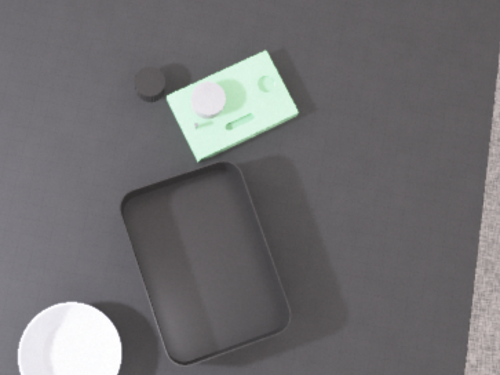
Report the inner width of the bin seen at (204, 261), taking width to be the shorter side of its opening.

12.9 cm.

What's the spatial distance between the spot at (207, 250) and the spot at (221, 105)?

15.5 cm.

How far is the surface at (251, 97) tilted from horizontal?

1 deg.

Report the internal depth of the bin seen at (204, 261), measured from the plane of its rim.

4.4 cm.

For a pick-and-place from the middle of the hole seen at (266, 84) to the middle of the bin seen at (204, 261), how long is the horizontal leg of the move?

20.7 cm.

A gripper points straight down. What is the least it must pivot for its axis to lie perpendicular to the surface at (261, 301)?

0 deg.

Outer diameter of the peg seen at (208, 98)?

3.7 cm.

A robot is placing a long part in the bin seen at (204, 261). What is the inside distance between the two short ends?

18.3 cm.

